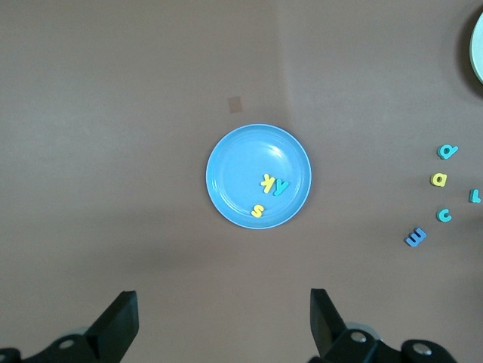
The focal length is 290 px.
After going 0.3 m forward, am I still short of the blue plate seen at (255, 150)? Yes
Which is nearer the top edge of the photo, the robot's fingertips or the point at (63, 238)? The point at (63, 238)
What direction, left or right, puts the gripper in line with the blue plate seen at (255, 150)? right
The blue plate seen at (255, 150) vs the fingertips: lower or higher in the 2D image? Higher
